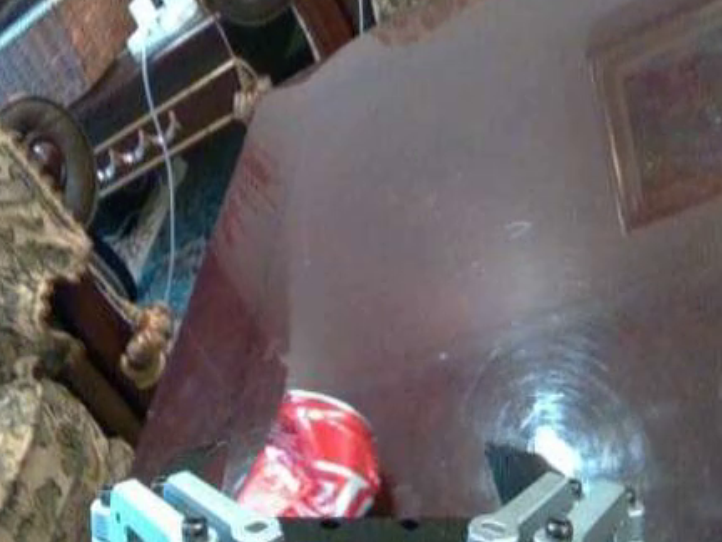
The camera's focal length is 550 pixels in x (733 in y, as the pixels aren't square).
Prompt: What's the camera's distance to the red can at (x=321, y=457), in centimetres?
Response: 25.9 centimetres.

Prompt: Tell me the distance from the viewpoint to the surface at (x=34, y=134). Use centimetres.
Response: 88.3 centimetres.

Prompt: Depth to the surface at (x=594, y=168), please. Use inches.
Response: 14.1 inches.

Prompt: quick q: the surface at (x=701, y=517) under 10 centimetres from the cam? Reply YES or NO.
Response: NO.

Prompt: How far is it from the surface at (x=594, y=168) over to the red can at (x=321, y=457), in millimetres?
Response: 228 millimetres.

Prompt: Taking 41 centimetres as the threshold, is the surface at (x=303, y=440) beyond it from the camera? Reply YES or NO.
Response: NO.

